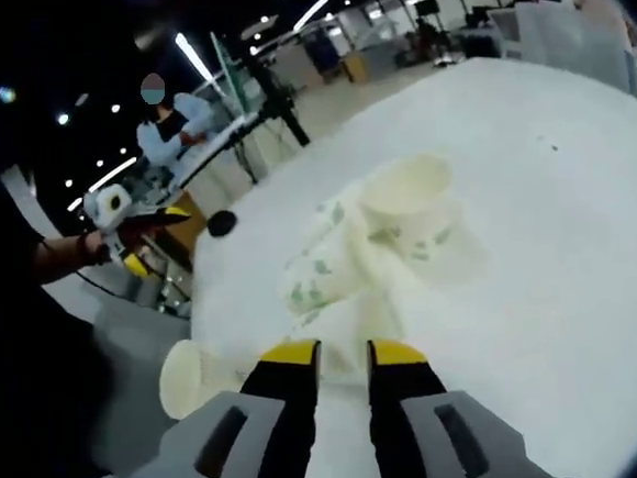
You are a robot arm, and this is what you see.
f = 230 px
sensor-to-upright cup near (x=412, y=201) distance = 5.8 inches
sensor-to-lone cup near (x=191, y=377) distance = 5.2 inches
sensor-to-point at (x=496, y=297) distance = 5.5 inches
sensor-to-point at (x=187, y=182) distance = 20.0 inches
